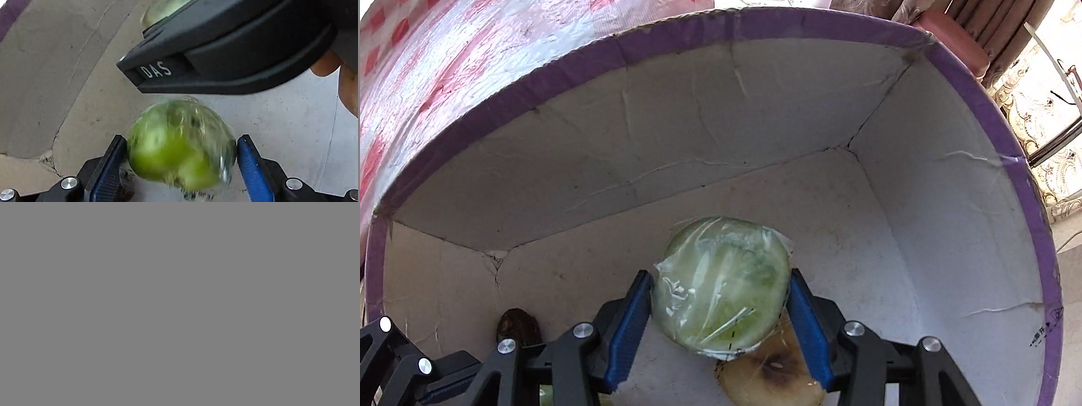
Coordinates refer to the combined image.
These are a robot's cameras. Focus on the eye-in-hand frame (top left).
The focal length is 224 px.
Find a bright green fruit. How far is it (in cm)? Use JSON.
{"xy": [178, 144], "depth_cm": 9.1}
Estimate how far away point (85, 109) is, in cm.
18.5
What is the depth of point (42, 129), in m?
0.152
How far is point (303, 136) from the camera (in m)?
0.176
